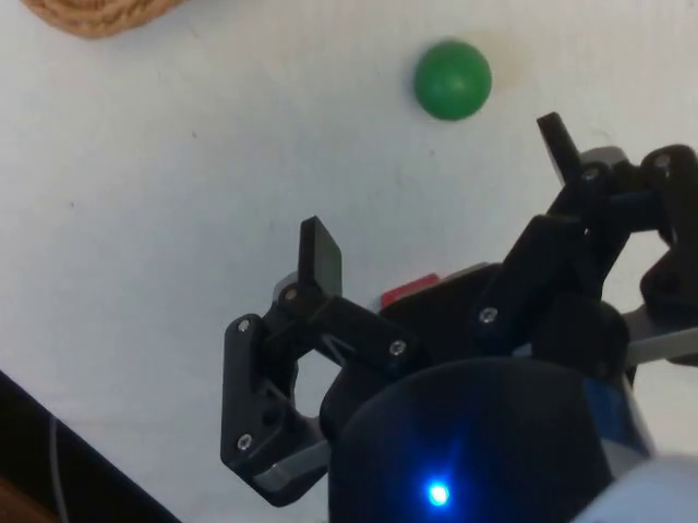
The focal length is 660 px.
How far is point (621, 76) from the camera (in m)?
0.397
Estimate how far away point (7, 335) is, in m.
0.571
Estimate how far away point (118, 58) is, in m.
0.396
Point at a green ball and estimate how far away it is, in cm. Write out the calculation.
Pixel: (452, 77)
Opposite edges: (423, 52), (480, 108)
Span in pixels = √((480 - 423)² + (108 - 52)²) = 80 px
Actual span ≈ 4.4 cm
Distance = focal length · actual span / span in pixels = 660 · 4.4 / 80 = 36.3 cm
